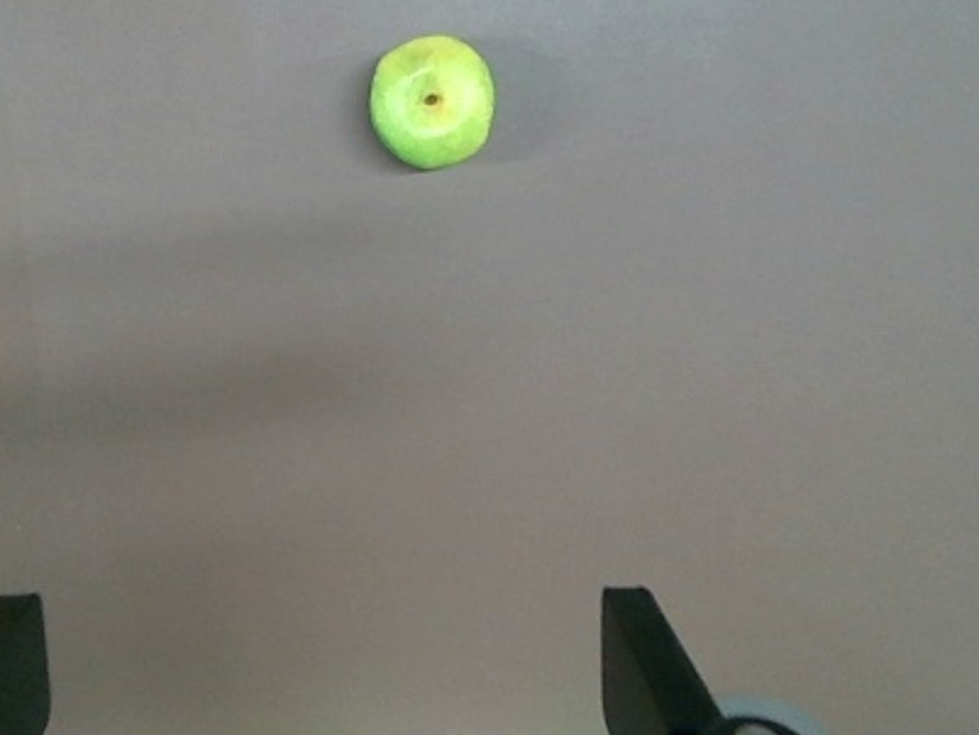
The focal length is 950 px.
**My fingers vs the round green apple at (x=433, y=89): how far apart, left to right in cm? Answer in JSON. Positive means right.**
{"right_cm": 4.1}

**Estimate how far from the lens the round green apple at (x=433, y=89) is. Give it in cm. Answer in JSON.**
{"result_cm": 54.6}

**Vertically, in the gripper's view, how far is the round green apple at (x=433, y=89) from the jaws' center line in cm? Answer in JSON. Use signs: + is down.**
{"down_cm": -11.6}

